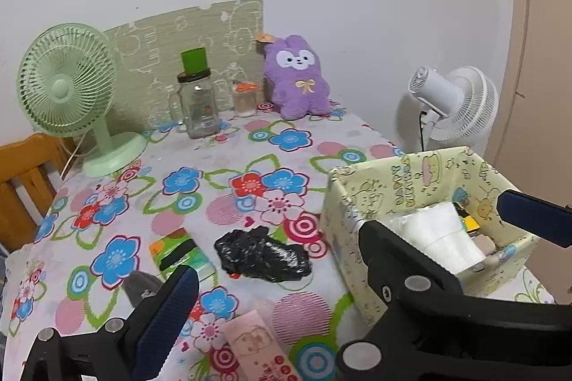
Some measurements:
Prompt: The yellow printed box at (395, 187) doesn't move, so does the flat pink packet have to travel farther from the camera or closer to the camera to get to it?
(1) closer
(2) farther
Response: 2

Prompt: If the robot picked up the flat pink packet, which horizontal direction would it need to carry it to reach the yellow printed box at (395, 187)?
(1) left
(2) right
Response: 2

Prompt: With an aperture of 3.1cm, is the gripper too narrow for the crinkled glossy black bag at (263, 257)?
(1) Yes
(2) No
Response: 1

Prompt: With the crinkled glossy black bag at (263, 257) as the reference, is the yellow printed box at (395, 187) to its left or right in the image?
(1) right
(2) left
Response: 1

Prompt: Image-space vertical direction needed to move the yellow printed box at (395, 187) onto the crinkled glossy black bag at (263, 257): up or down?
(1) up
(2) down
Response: 2

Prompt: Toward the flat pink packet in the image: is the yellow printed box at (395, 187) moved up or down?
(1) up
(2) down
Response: 2

